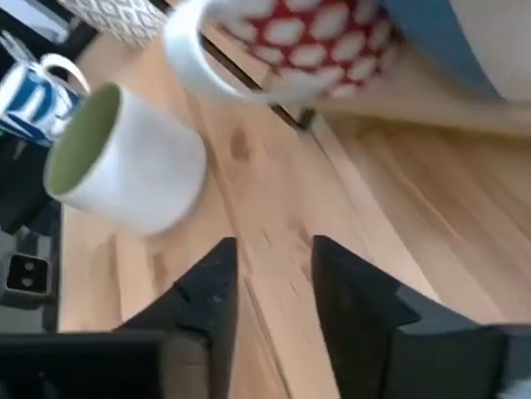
Question: If the image is turned a quarter turn clockwise, does the red-patterned mug near (x=308, y=20) end up lower or higher than the blue mug near (x=33, y=104)?
(1) higher
(2) lower
Answer: 2

Question: If the blue mug near (x=33, y=104) were pushed sideways until it fit snugly against the red-patterned mug near (x=308, y=20), which way would it travel in the photo, left or right?
(1) left
(2) right
Answer: 2

